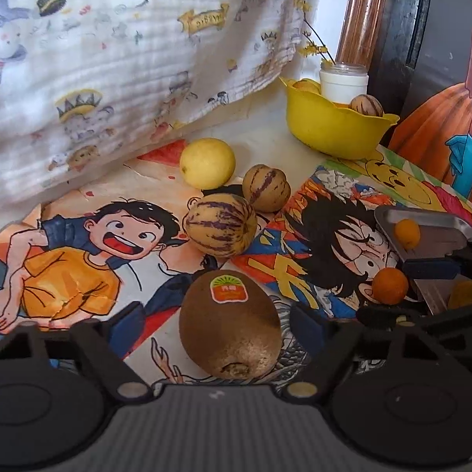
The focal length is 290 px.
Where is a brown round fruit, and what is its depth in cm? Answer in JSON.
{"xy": [229, 323], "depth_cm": 13.2}
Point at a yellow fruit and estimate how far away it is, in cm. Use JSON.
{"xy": [207, 161], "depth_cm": 27.9}
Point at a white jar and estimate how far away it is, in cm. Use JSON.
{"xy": [343, 82], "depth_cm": 37.1}
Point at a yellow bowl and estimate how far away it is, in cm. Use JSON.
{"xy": [339, 131], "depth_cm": 39.5}
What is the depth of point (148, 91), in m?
0.210
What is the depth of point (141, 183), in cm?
29.0
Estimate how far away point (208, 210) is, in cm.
20.5
